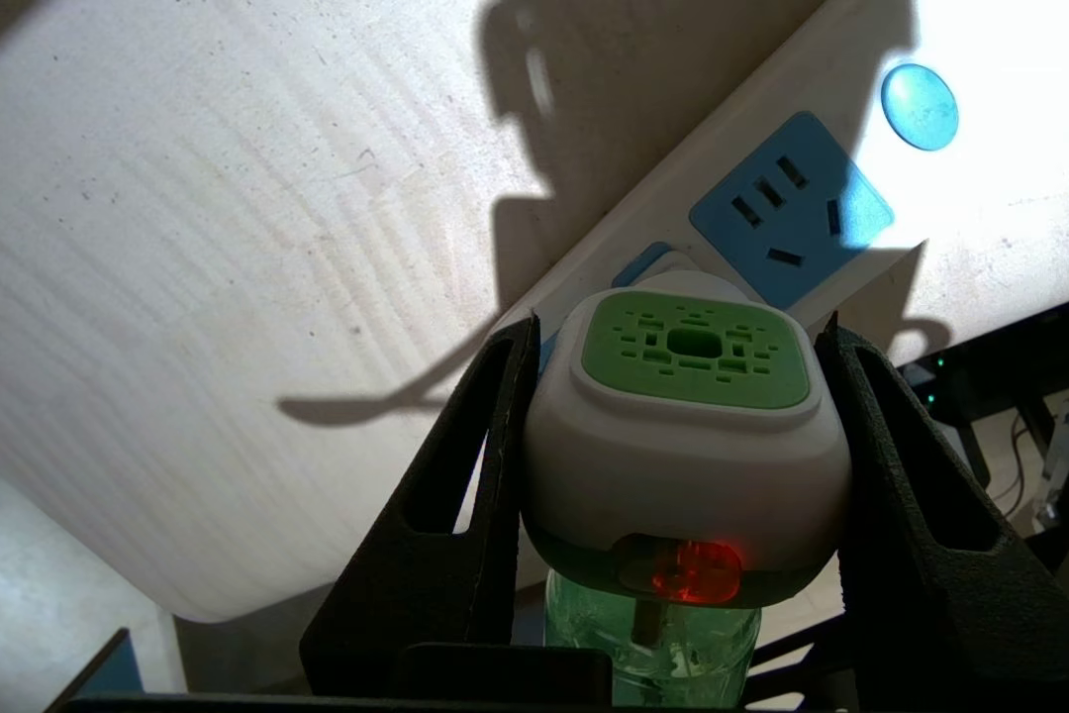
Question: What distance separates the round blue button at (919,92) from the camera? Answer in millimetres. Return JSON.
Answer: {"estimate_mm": 129}

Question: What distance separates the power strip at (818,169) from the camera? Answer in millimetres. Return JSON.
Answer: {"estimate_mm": 137}

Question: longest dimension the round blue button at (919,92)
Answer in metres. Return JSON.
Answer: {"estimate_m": 0.02}

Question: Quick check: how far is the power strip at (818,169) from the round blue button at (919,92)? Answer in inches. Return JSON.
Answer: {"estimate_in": 1}

